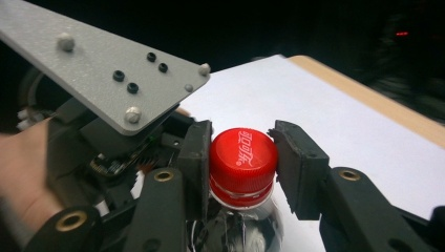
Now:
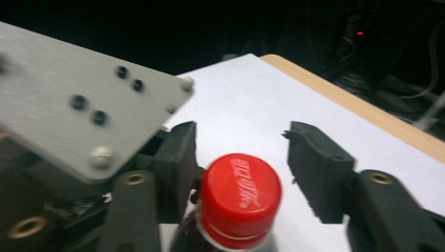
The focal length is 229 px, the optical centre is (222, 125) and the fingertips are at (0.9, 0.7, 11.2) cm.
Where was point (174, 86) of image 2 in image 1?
[193, 71]
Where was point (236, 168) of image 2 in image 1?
[241, 137]
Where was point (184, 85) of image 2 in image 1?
[202, 71]
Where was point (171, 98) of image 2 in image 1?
[190, 80]
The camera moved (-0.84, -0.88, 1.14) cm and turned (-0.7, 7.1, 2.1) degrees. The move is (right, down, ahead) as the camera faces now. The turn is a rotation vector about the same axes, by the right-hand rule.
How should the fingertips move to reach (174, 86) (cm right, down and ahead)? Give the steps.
In image 1: (193, 71)
Lens distortion: small
Corrected for the turn = (193, 71) rotated by (0.7, -7.1, -2.1) degrees = (161, 68)
Disparity in y = 68 − 86 = -18 px
Pixels from centre = 68 − 125 = -57 px
Depth = (focal length × move down − pixels from centre × move ahead) / disparity = (229 × (-0.88) − (-57) × 1.14) / (-18) = (-201.52 − (-64.98)) / (-18) = -136.54 / (-18) = 7.6 cm
Right of the camera = (x − centre x) × depth / focal length = (174 − 222) × 7.6 / 229 = -1.6 cm
Down from the camera = (y − centre y) × depth / focal length = (86 − 125) × 7.6 / 229 = -1.3 cm
From the fingertips = (right, down, depth) − fingertips = (-1.6, -1.3, 7.6) − (0.9, 0.7, 11.2) = (-2.5, -2.0, -3.6) cm
Would closing now pinch that exact spot? no
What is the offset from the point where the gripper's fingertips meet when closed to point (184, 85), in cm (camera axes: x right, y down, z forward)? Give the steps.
In image 1: (202, 71)
Lens distortion: small
Corrected for the turn = (202, 71) rotated by (0.7, -7.1, -2.1) degrees = (171, 68)
Disparity in y = 68 − 85 = -17 px
Pixels from centre = 68 − 125 = -57 px
Depth = (focal length × move down − pixels from centre × move ahead) / disparity = (229 × (-0.88) − (-57) × 1.14) / (-17) = (-201.52 − (-64.98)) / (-17) = -136.54 / (-17) = 8.0 cm
Right of the camera = (x − centre x) × depth / focal length = (184 − 222) × 8.0 / 229 = -1.3 cm
Down from the camera = (y − centre y) × depth / focal length = (85 − 125) × 8.0 / 229 = -1.4 cm
From the fingertips = (right, down, depth) − fingertips = (-1.3, -1.4, 8.0) − (0.9, 0.7, 11.2) = (-2.2, -2.1, -3.2) cm
Would closing now pinch that exact spot? no
